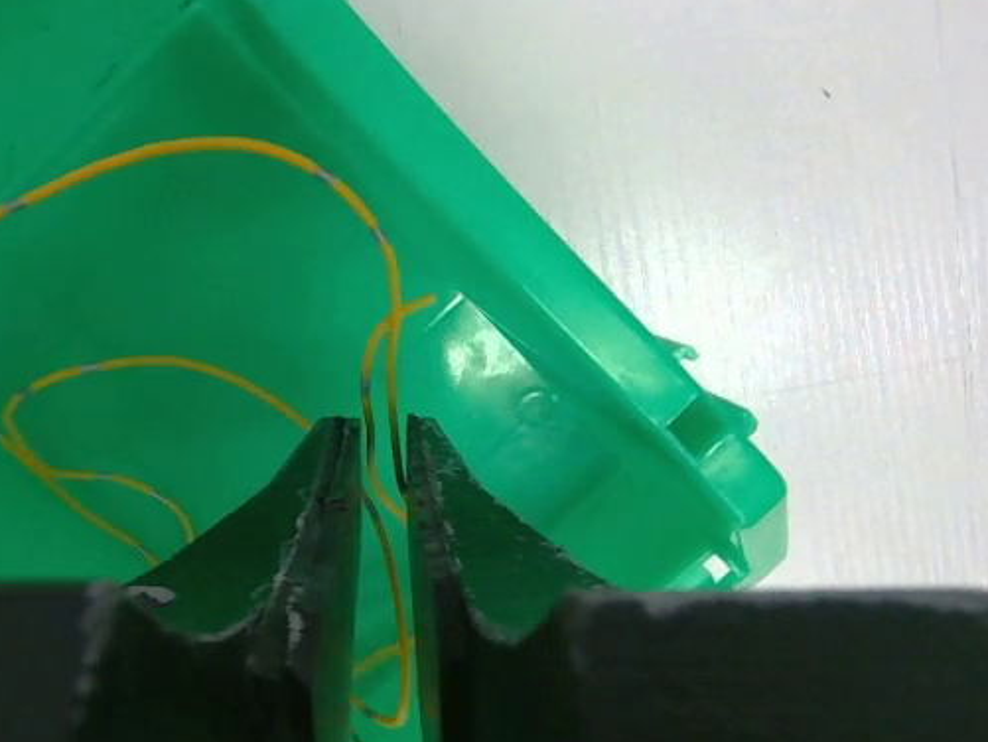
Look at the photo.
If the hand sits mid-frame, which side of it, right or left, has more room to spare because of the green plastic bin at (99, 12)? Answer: right
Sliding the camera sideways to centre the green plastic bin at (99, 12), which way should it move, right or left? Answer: left
